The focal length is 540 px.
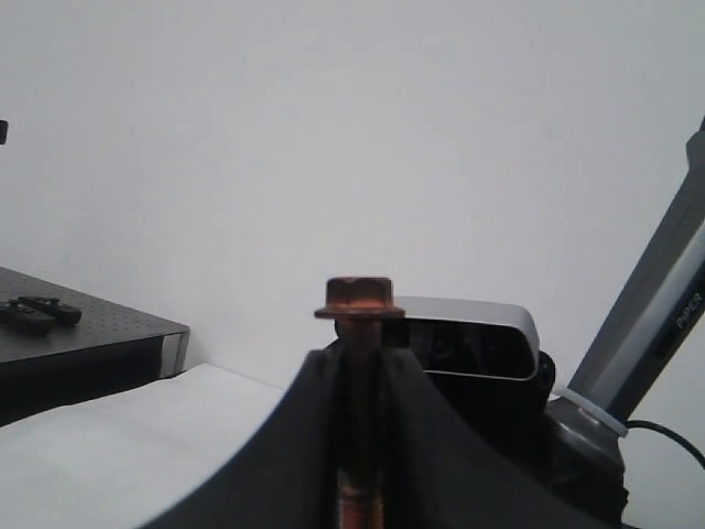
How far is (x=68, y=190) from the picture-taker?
3.344ft

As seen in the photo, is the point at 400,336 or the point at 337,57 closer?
the point at 400,336

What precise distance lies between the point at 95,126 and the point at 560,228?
81.3 cm

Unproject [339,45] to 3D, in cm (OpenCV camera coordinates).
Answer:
(-2.0, -30.1, 83.9)

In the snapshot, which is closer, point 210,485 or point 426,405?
point 210,485

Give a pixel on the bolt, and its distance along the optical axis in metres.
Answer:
(357, 301), 0.118 metres

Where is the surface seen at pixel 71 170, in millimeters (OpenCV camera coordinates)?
(-523, -132, 1017)

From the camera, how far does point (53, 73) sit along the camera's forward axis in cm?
102.2

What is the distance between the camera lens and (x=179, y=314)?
3.097 ft

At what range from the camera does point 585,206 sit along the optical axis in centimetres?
73.1

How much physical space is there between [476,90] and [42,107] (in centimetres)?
80.4

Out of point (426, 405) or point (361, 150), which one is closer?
point (426, 405)

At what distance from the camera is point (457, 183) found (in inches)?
30.93

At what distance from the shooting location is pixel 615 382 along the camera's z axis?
1.277 ft

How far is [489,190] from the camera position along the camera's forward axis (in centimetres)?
77.1

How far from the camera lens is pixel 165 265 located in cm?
95.1

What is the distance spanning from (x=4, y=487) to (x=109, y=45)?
2.521ft

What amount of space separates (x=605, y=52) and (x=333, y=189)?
41.8cm
